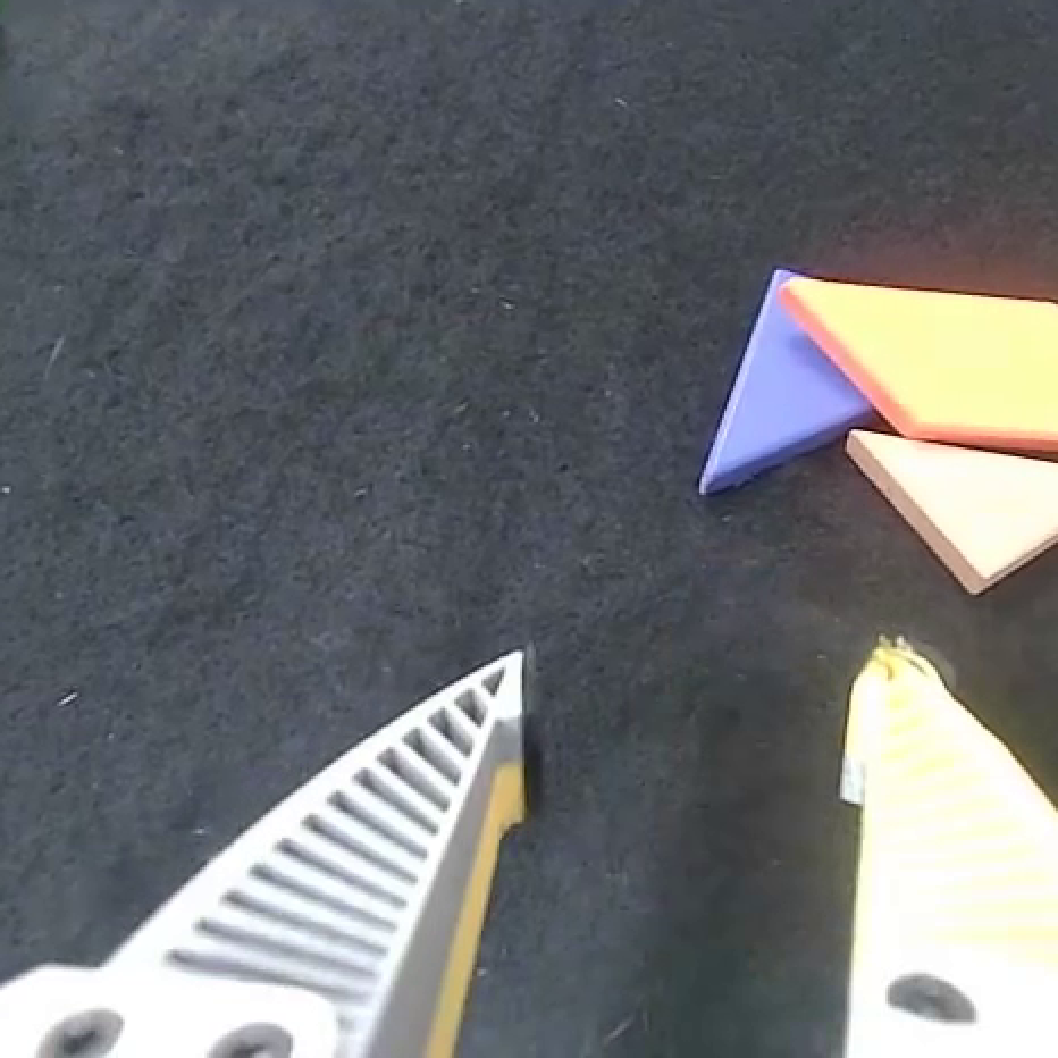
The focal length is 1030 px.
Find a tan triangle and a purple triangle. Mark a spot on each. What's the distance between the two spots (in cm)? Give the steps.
Tan triangle: pixel (988, 511), depth ≈ 17.4 cm
Purple triangle: pixel (793, 400), depth ≈ 18.4 cm
Gap in the image plane ≈ 3.6 cm
Depth gap = 18.4 − 17.4 = 1.0 cm
Distance = √(gap in the image plane² + depth gap²) = √(3.6² + 1.0²) = 3.7 cm
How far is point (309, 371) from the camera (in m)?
0.205
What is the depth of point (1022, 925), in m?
0.086
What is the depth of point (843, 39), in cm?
23.3
